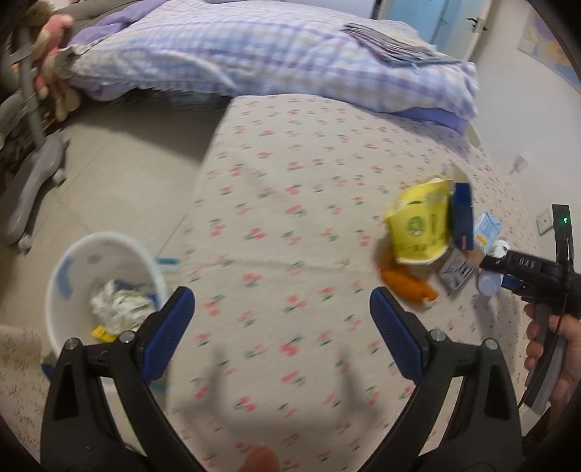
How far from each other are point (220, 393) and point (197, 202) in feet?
0.641

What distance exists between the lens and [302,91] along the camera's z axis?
374mm

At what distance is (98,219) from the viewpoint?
532mm

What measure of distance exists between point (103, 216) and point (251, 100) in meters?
0.575

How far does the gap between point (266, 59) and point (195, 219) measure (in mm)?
382

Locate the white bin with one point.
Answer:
(69, 269)

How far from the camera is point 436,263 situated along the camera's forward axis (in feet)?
0.702

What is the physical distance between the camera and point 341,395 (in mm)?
145

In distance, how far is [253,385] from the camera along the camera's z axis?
148mm

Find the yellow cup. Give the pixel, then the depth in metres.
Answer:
[418,225], 0.163 metres

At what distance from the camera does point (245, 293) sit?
187 millimetres

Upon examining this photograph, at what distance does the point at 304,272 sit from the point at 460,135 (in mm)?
461

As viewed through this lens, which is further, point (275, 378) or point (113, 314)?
point (113, 314)

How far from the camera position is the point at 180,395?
0.140 m

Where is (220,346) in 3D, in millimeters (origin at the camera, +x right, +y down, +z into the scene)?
(-52, 99, 164)

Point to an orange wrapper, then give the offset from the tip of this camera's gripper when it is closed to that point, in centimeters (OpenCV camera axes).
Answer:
(403, 283), offset (11.4, 1.7, 5.2)

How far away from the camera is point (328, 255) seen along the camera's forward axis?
20.7cm

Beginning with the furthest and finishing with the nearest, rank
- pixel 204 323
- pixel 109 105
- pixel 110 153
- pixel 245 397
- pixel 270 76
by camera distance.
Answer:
pixel 109 105 > pixel 110 153 > pixel 270 76 > pixel 204 323 > pixel 245 397

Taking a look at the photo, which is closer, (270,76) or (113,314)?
(113,314)

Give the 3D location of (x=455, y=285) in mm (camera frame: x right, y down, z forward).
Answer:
(190, 62, 183)
